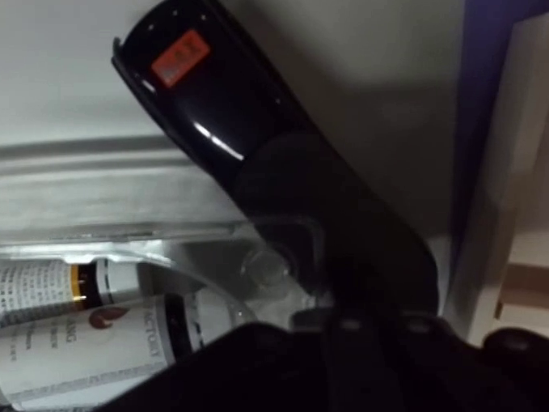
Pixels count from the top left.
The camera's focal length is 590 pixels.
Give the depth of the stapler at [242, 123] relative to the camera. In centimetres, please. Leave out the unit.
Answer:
17.7
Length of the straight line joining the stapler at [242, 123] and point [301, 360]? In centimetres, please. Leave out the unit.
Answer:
8.0
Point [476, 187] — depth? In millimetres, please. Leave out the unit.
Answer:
206
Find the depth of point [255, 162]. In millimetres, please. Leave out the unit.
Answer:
177
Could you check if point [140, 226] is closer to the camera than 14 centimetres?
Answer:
no
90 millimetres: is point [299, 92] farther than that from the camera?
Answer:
yes
